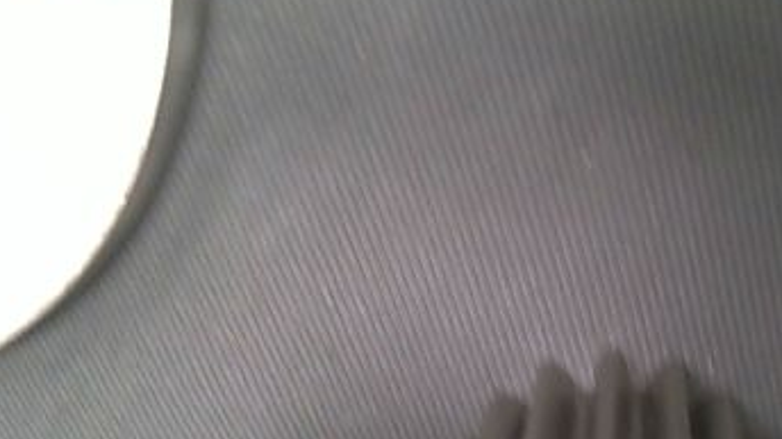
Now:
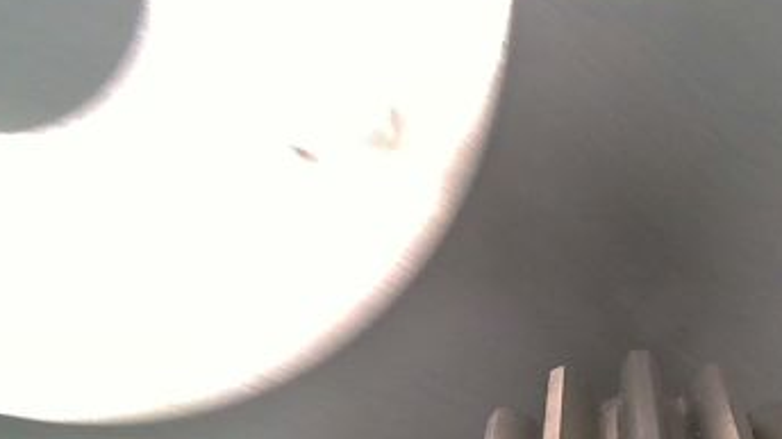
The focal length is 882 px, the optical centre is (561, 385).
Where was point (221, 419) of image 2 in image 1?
[30, 371]
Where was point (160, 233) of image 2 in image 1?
out of view
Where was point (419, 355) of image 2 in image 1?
[218, 247]
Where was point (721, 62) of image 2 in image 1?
out of view
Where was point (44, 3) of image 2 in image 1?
out of view
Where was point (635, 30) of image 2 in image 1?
out of view
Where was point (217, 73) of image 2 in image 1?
out of view
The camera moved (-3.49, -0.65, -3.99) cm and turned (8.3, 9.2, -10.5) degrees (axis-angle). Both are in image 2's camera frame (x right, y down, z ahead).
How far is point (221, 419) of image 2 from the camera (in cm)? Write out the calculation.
Match in image 1: (30, 371)
Lens distortion: too large to triangulate
Depth by eye ≈ 14.8 cm
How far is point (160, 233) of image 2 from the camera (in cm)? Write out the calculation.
Match in image 1: out of view, so can't triangulate
Depth by eye ≈ 13.0 cm
